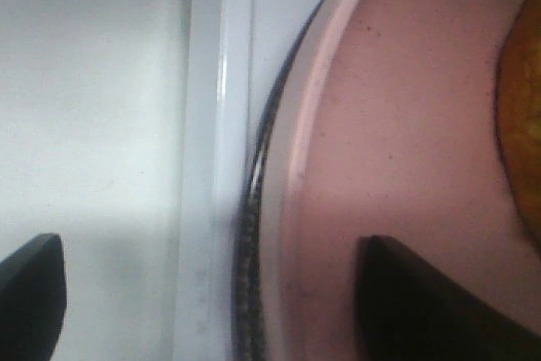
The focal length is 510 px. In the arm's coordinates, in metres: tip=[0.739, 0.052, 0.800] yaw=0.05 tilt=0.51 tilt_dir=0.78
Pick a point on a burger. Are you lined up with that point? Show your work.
Burger: at (527, 148)
Where the gripper would land: (212, 274)
Error right in the image ≈ 0.072 m
Error up in the image ≈ 0.029 m
Image right, in the arm's axes = (cos(yaw), sin(yaw)) = (cos(0.05), sin(0.05)) = (0.999, 0.050)
Image up, in the arm's axes = (-sin(yaw), cos(yaw)) = (-0.050, 0.999)
Move = error right · image right + error up · image up = 0.072 · (0.999, 0.050) + 0.029 · (-0.050, 0.999) = (0.070, 0.033) m
Goal = tip + move = (0.739, 0.052) + (0.070, 0.033) = (0.809, 0.085) m
Distance to move = √(0.070² + 0.033²) = 0.077 m
Lined up (within 0.02 m)? 0.077 ≥ 0.02, so no
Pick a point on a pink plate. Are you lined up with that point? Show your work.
Pink plate: at (375, 170)
Where the gripper would land: (212, 274)
Error right in the image ≈ 0.035 m
Error up in the image ≈ 0.024 m
Image right, in the arm's axes = (cos(yaw), sin(yaw)) = (cos(0.05), sin(0.05)) = (0.999, 0.050)
Image up, in the arm's axes = (-sin(yaw), cos(yaw)) = (-0.050, 0.999)
Move = error right · image right + error up · image up = 0.035 · (0.999, 0.050) + 0.024 · (-0.050, 0.999) = (0.034, 0.026) m
Goal = tip + move = (0.739, 0.052) + (0.034, 0.026) = (0.773, 0.078) m
Distance to move = √(0.034² + 0.026²) = 0.043 m
Lined up (within 0.02 m)? 0.043 ≥ 0.02, so no
